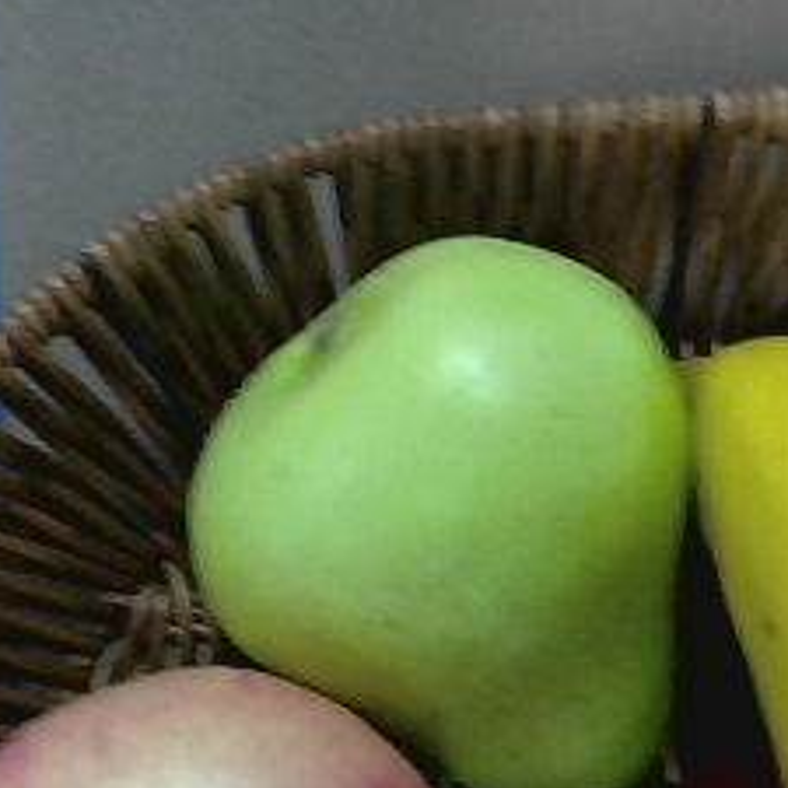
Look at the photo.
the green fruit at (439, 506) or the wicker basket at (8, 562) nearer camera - the green fruit
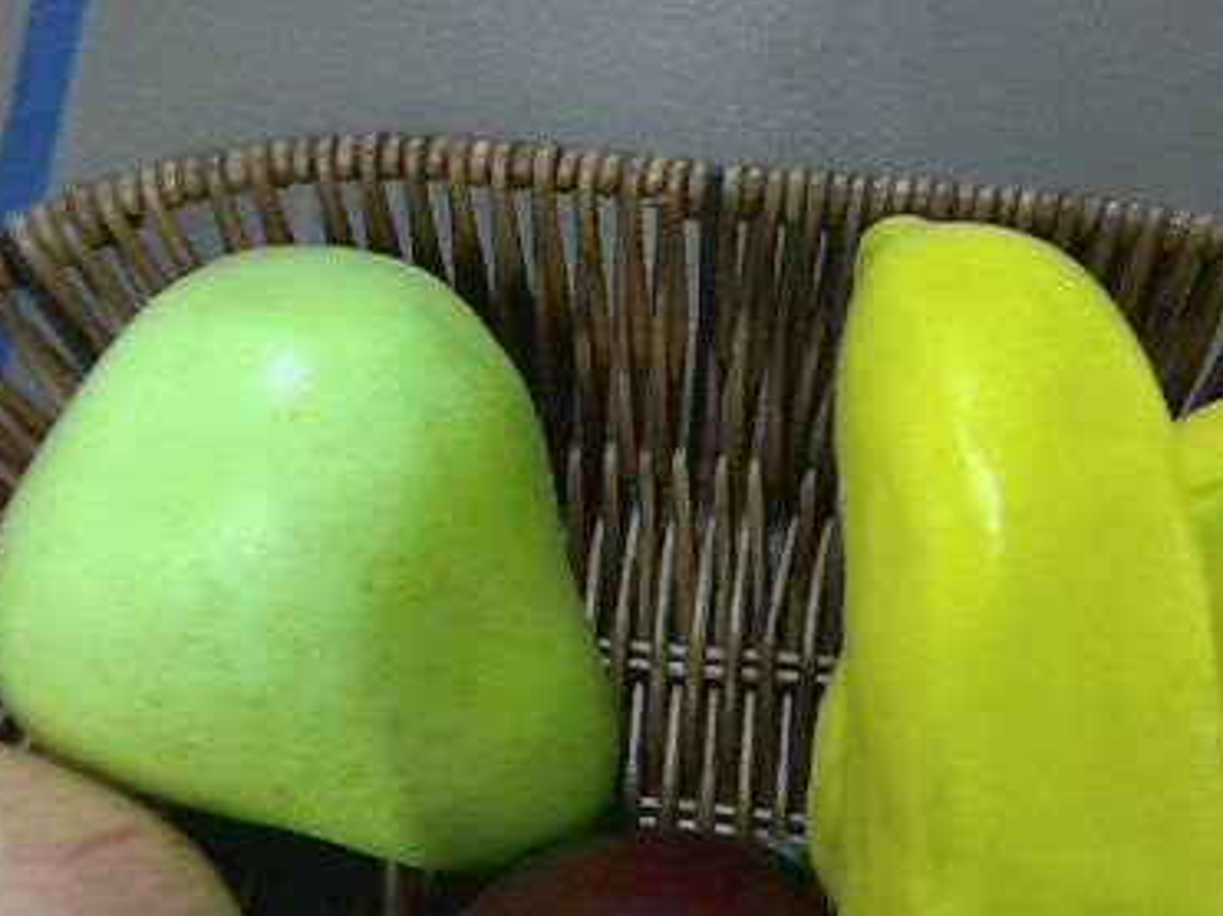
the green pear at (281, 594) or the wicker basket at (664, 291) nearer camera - the green pear
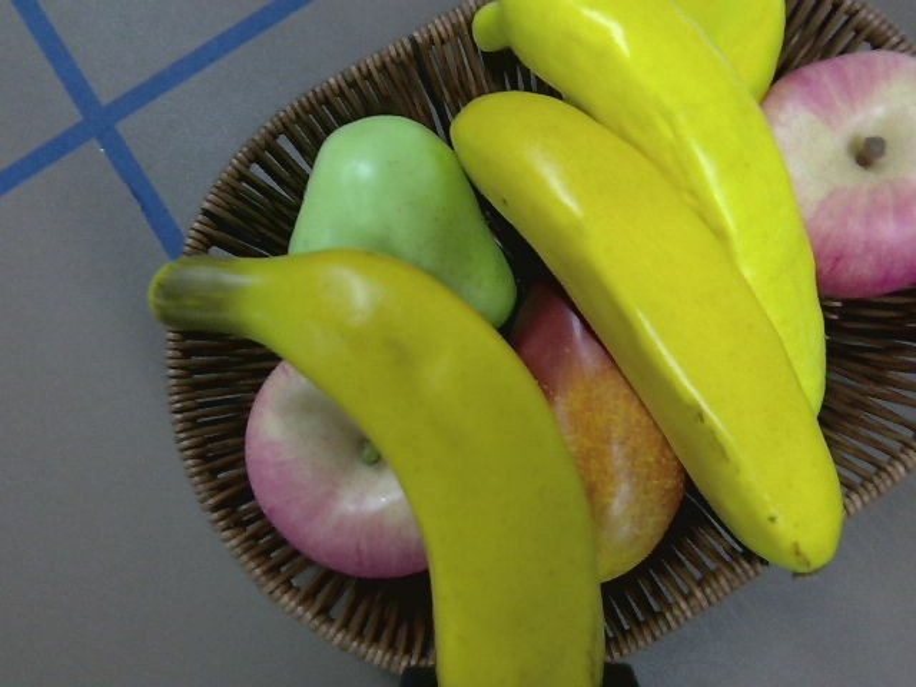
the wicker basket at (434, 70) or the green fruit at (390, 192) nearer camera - the green fruit
